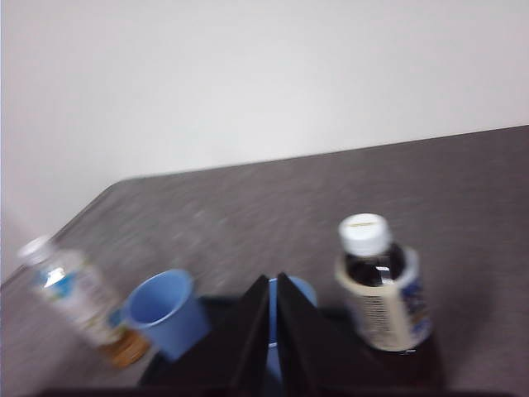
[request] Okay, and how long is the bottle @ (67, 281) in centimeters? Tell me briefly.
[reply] 21.0 centimeters.
